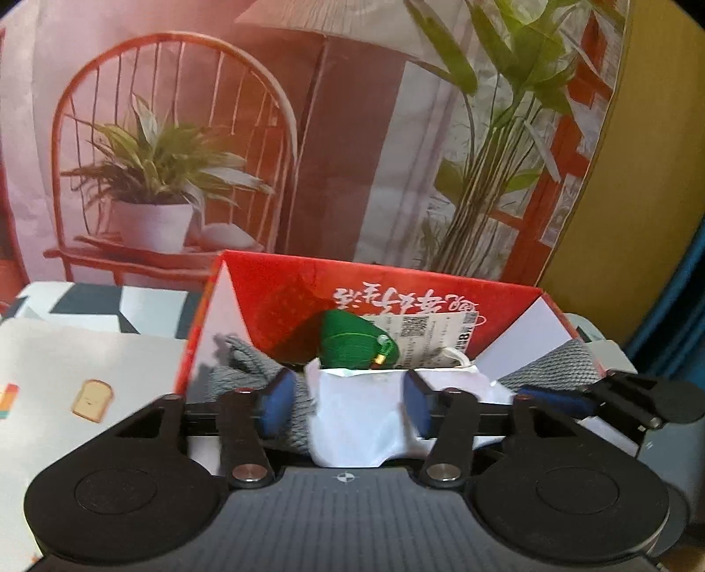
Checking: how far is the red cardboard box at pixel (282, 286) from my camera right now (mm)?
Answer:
251 millimeters.
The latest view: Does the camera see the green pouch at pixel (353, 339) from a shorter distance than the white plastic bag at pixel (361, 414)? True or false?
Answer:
False.
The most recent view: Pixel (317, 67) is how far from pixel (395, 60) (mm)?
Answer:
100 millimeters.
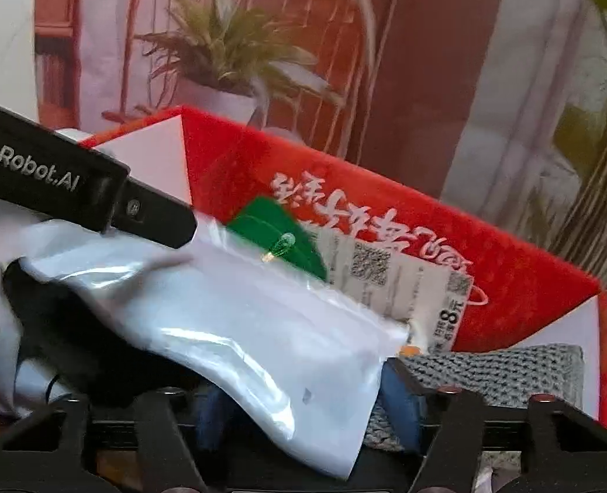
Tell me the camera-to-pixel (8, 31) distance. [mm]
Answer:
782 millimeters.
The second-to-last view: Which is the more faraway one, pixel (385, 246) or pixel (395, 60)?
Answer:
Pixel (385, 246).
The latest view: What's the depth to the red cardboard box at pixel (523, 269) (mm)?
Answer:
216 millimeters.
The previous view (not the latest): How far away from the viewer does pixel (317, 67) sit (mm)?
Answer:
336 millimeters.
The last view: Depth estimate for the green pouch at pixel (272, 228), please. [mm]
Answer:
251 millimeters.
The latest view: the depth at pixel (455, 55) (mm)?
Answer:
396 millimeters.
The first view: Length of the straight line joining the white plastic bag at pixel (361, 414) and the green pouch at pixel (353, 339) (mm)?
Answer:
95 millimeters.
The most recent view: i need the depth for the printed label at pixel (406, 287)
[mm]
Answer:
258 millimeters.
